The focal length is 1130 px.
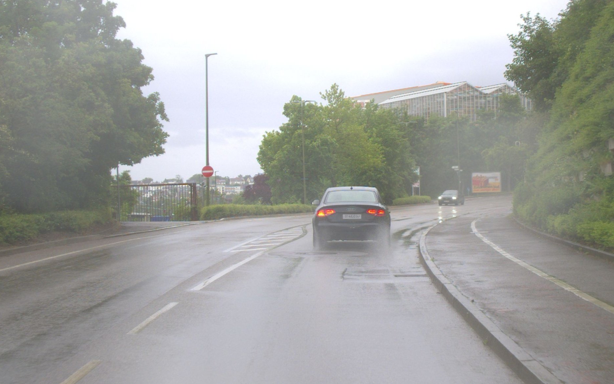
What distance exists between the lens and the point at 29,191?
29.7 metres

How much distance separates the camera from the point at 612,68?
2985 centimetres

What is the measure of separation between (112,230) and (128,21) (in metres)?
8.51

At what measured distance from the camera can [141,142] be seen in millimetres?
35468

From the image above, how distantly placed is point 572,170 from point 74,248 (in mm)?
13058

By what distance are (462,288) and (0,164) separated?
14280mm

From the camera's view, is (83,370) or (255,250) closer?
(83,370)

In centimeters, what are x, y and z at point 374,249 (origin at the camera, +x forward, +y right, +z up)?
(2435, 145, -124)

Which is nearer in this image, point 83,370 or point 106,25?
point 83,370

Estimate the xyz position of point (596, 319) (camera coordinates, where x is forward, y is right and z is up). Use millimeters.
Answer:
(10972, 2807, -1224)

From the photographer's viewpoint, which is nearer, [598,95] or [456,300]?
[456,300]

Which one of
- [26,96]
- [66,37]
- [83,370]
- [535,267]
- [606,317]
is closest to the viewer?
[83,370]

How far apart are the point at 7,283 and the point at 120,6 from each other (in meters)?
23.7

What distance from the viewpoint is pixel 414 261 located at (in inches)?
822

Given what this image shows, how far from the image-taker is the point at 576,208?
85.1 feet

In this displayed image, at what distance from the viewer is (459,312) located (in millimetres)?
12814

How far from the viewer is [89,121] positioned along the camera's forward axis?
29491mm

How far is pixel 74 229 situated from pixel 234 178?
92.4ft

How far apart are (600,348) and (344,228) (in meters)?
15.4

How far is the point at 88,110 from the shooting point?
30.1 meters

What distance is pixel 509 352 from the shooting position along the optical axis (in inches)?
363

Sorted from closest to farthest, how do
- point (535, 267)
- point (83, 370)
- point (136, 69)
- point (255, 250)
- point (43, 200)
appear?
1. point (83, 370)
2. point (535, 267)
3. point (255, 250)
4. point (43, 200)
5. point (136, 69)

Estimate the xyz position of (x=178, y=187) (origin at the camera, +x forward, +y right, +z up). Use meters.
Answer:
(56.19, -6.38, 0.21)
